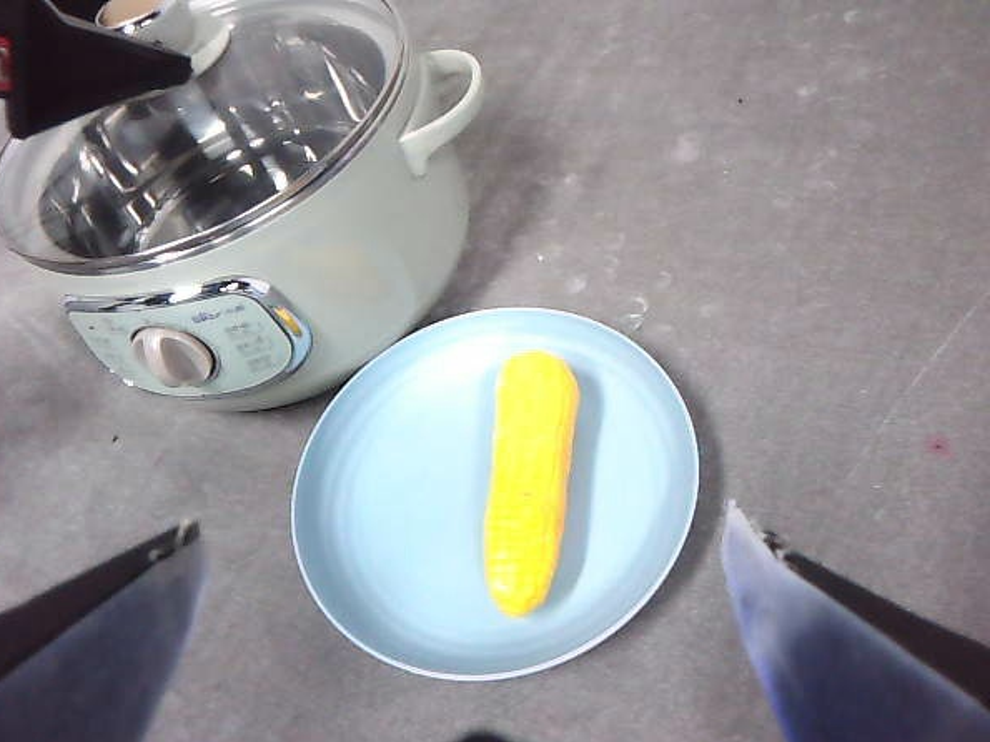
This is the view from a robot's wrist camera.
[request] how far away is the corn from the gripper's fingertips in x, y and z? use centimetres and camera axes x right, y down, z forward, measuring from the fingertips.
[reply] (2.7, 1.1, 20.4)
